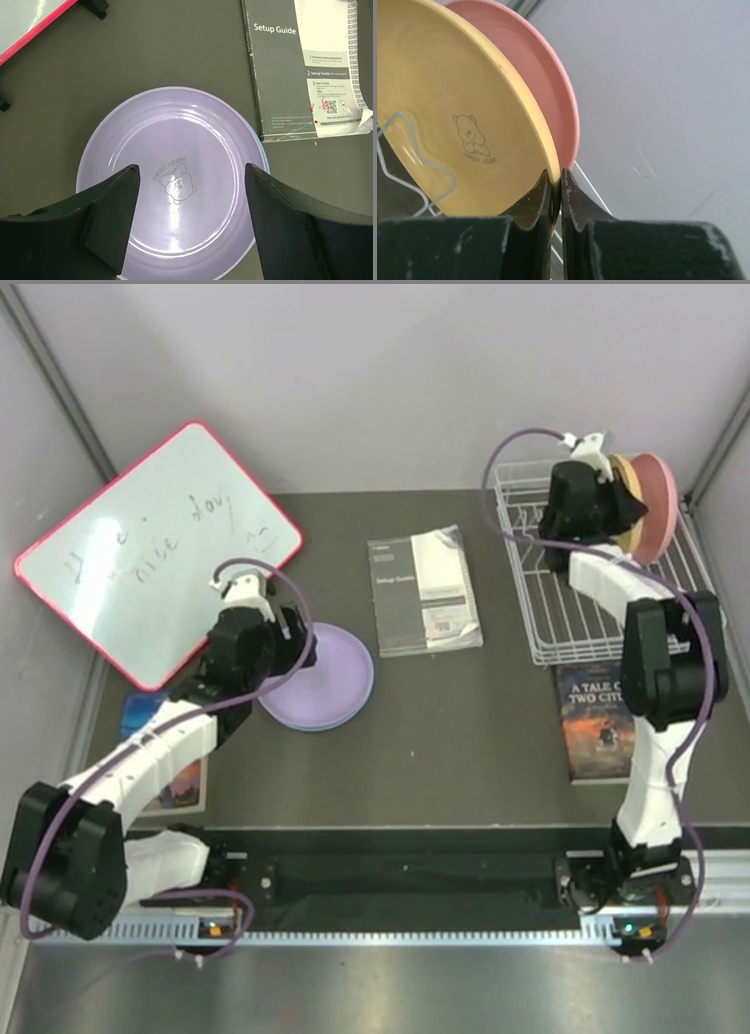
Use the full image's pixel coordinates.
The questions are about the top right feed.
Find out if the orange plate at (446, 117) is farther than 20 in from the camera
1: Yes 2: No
2
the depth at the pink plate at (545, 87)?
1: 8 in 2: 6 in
1
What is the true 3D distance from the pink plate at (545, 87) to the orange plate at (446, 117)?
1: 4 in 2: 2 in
1
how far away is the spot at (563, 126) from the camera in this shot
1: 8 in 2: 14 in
1
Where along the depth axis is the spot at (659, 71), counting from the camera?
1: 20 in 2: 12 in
2
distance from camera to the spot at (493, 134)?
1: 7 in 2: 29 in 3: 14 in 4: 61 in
1
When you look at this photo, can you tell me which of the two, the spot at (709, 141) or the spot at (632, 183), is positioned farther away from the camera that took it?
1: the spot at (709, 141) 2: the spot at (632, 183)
2
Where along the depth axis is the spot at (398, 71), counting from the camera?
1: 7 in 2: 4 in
1
